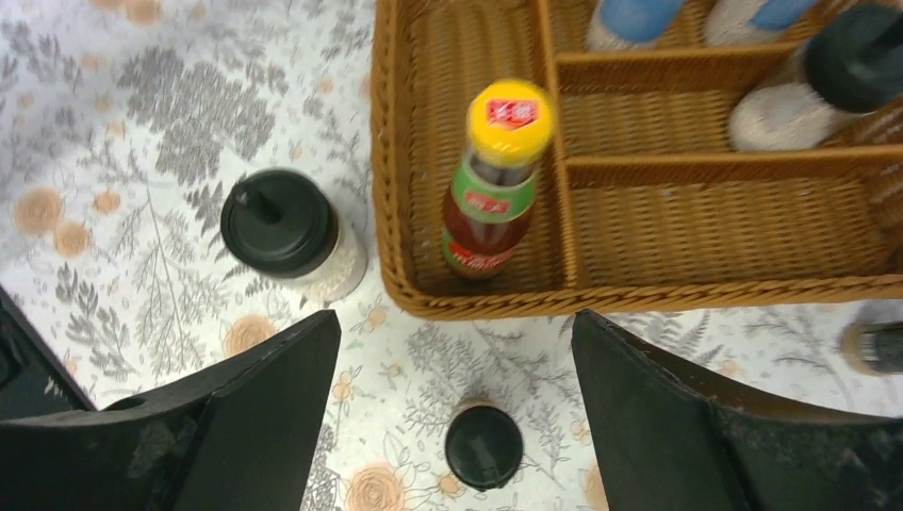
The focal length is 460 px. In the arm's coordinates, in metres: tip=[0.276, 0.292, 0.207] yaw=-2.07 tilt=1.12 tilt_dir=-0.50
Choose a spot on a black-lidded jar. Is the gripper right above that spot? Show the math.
Black-lidded jar: at (290, 236)
Where the gripper would land: (461, 351)
Offset right in the picture ≈ -0.092 m
Offset up in the picture ≈ 0.057 m
Picture right, in the arm's axes = (cos(yaw), sin(yaw)) = (cos(-2.07), sin(-2.07)) = (-0.479, -0.878)
Picture up, in the arm's axes = (-sin(yaw), cos(yaw)) = (0.878, -0.479)
Move = offset right × picture right + offset up × picture up = -0.092 × (-0.479, -0.878) + 0.057 × (0.878, -0.479) = (0.094, 0.053) m
Goal = tip + move = (0.276, 0.292) + (0.094, 0.053) = (0.370, 0.345) m
Length of the move = √(0.094² + 0.053²) = 0.108 m
Lined up (within 0.02 m)? 0.108 ≥ 0.02, so no
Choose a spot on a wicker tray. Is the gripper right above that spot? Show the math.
Wicker tray: at (682, 224)
Where the gripper would land: (461, 351)
Offset right in the picture ≈ 0.177 m
Offset up in the picture ≈ 0.098 m
Picture right, in the arm's axes = (cos(yaw), sin(yaw)) = (cos(-2.07), sin(-2.07)) = (-0.479, -0.878)
Picture up, in the arm's axes = (-sin(yaw), cos(yaw)) = (0.878, -0.479)
Move = offset right × picture right + offset up × picture up = 0.177 × (-0.479, -0.878) + 0.098 × (0.878, -0.479) = (0.001, -0.202) m
Goal = tip + move = (0.276, 0.292) + (0.001, -0.202) = (0.277, 0.090) m
Length of the move = √(0.001² + (-0.202)²) = 0.202 m
Lined up (within 0.02 m)? 0.202 ≥ 0.02, so no
